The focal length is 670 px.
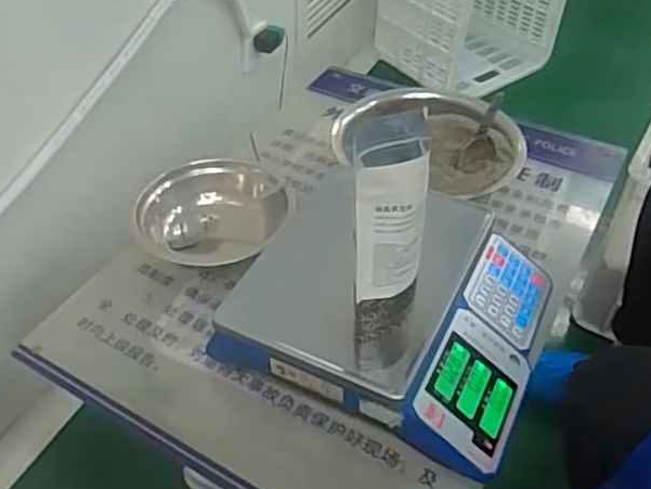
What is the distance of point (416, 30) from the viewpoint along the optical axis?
1.82 metres

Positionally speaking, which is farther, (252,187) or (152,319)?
(252,187)

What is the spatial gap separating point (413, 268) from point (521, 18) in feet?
5.33

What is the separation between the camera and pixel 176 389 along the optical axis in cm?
76.9

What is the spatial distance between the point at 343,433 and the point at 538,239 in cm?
40.8

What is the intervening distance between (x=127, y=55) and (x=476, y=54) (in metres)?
1.36

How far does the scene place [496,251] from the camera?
32.01 inches

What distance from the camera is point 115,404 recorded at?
0.76 meters

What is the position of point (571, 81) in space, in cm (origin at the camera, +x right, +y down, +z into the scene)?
(72.1, -47.9, 199.3)

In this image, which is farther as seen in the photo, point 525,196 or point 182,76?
point 182,76

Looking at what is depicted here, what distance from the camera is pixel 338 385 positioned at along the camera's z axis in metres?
0.68

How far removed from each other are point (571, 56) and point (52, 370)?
5.874 feet

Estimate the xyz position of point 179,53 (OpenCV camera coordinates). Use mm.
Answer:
(-271, -352, 1211)

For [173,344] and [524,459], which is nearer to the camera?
[173,344]

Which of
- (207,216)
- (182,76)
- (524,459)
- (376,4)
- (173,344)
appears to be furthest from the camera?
(376,4)

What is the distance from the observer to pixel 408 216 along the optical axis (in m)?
0.57

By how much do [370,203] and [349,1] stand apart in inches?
53.31

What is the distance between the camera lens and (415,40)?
1836 mm

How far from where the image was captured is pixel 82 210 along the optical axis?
1.18m

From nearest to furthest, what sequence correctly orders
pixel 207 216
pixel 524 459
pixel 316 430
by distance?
pixel 316 430 → pixel 207 216 → pixel 524 459

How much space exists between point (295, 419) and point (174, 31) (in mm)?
756

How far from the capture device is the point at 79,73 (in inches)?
36.44

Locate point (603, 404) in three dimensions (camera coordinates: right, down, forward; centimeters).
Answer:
(27.5, 15.9, 68.3)
